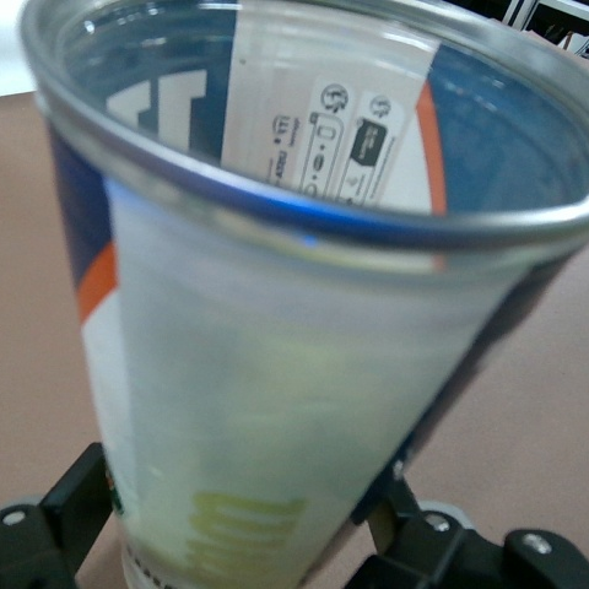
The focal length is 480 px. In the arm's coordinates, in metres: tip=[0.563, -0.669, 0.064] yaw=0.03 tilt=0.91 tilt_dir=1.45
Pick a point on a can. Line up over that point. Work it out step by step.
Can: at (279, 308)
Where the gripper would land: (222, 544)
Error right in the picture ≈ -0.008 m (measured parallel to the ground, though from here the point appears right of the landing spot)
Error up in the picture ≈ -0.025 m (measured parallel to the ground, though from here the point appears above the landing spot)
Picture right, in the arm's axes = (cos(yaw), sin(yaw)) = (cos(0.03), sin(0.03)) = (1.000, 0.030)
Picture up, in the arm's axes = (-sin(yaw), cos(yaw)) = (-0.030, 1.000)
Move = error right × picture right + error up × picture up = -0.008 × (1.000, 0.030) + (-0.025) × (-0.030, 1.000) = (-0.007, -0.025) m
Target = tip + move = (0.563, -0.669) + (-0.007, -0.025) = (0.556, -0.694) m
Distance to move = √((-0.007)² + (-0.025)²) = 0.026 m
Already lined up (within 0.02 m)? 0.026 ≥ 0.02, so no
